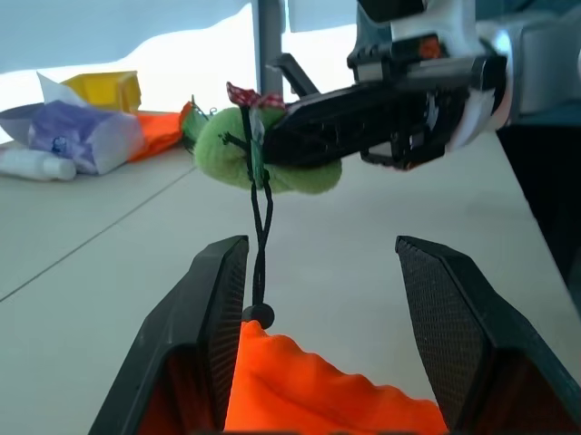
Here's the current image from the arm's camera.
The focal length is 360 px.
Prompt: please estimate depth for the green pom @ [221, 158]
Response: 15.9 centimetres

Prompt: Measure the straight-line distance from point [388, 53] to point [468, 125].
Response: 5.7 centimetres

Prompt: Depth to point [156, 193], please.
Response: 43.3 centimetres

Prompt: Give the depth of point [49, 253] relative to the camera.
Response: 32.8 centimetres

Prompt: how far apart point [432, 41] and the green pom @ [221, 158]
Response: 11.7 centimetres

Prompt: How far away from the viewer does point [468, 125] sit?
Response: 18.4 centimetres

